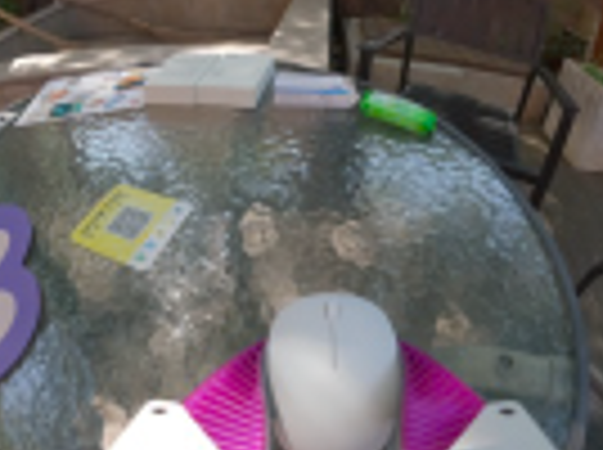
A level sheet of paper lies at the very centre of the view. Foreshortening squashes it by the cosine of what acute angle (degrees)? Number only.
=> 46
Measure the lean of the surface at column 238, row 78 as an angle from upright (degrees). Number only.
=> 87
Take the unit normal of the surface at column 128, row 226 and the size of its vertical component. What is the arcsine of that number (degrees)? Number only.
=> 89
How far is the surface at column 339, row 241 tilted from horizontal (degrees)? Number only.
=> 0
